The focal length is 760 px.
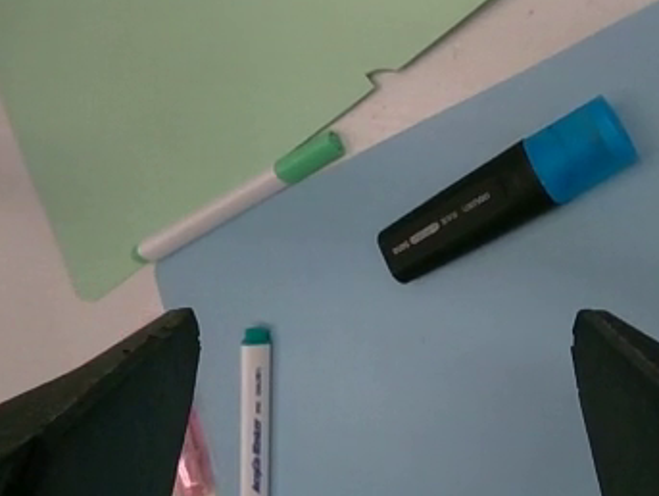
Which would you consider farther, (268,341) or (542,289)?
(268,341)

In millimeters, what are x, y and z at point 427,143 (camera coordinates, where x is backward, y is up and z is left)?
(-305, 43, -40)

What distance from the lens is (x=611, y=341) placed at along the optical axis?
12.2 centimetres

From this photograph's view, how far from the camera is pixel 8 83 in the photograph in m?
0.442

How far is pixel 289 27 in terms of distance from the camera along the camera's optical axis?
340 mm

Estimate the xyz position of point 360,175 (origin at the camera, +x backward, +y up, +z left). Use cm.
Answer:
(-32.2, 3.1, -1.4)

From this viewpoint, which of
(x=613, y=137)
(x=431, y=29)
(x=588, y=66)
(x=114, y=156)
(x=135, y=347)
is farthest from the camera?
(x=114, y=156)

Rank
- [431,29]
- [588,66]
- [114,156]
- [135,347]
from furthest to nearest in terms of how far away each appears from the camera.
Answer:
[114,156] → [431,29] → [588,66] → [135,347]

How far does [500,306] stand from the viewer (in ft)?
0.952

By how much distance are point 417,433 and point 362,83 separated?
14.8 cm

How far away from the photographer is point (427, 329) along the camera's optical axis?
0.307 meters

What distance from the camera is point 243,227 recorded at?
1.164ft

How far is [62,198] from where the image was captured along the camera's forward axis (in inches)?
16.46

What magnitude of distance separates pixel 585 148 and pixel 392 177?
0.087 meters

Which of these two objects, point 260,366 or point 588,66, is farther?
point 260,366

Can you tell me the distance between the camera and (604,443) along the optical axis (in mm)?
127

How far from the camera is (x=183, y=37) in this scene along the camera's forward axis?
37.3 cm

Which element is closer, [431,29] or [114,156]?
[431,29]

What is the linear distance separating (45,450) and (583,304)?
224 millimetres

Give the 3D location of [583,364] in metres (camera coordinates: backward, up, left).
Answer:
(-0.140, -0.022, -0.048)

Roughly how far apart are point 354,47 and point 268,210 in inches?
3.27

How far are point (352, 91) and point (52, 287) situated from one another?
0.681 feet

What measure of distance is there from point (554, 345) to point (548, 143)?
0.076 meters
